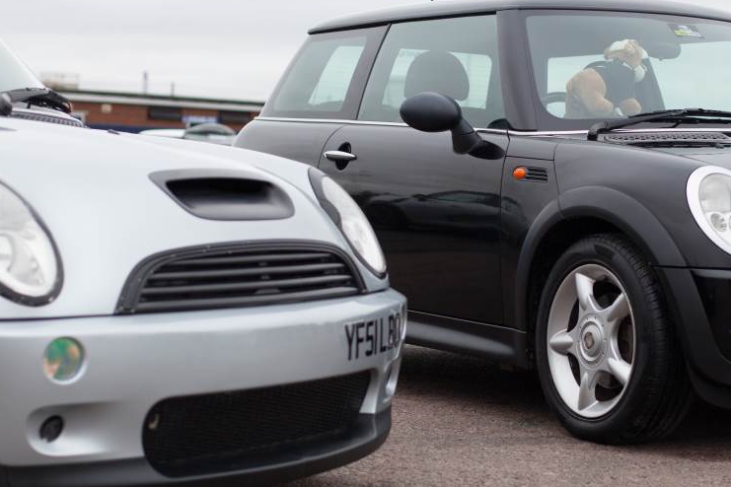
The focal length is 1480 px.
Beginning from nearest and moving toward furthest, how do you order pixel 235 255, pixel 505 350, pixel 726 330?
pixel 235 255 → pixel 726 330 → pixel 505 350

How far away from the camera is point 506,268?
552cm

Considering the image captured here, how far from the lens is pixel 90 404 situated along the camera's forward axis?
324 centimetres

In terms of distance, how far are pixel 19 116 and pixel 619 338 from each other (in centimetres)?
212

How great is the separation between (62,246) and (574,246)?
2350 millimetres

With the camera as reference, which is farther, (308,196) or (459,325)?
(459,325)

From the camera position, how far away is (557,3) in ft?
19.8

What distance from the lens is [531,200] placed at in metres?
5.43

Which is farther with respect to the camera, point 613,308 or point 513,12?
point 513,12

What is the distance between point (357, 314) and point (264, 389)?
367 millimetres

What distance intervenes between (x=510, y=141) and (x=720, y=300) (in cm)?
129

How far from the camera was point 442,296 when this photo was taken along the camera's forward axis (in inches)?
232

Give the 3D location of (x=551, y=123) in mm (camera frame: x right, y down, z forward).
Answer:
(715, -460, 5659)

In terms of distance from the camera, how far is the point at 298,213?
3.83 m

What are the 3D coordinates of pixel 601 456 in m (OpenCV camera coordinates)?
(0.77, 0.70, 4.79)

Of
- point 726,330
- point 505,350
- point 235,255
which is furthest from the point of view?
point 505,350

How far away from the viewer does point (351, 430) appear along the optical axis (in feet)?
12.6

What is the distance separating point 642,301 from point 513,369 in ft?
7.08

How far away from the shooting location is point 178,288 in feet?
11.1

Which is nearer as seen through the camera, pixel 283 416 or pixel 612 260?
pixel 283 416

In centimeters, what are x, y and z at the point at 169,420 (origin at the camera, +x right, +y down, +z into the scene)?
(-44, 40, 337)

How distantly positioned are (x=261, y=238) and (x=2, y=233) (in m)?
0.63

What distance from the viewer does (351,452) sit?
3.77 meters
